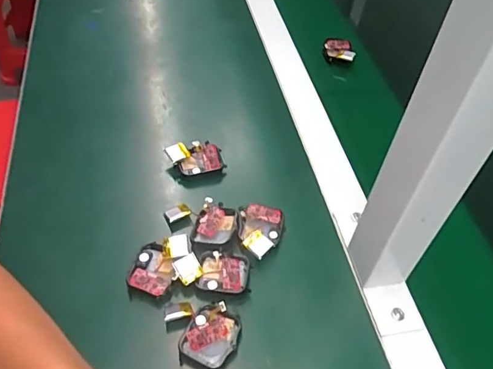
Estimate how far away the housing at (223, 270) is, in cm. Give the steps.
Endpoints: (196, 282), (248, 282)
Real span ≈ 4.3 cm
Apparent span = 248 − 196 = 52 px
Focal length ≈ 470 px
Distance = focal length × real span / apparent span = 470 × 4.3 / 52 = 38.9 cm
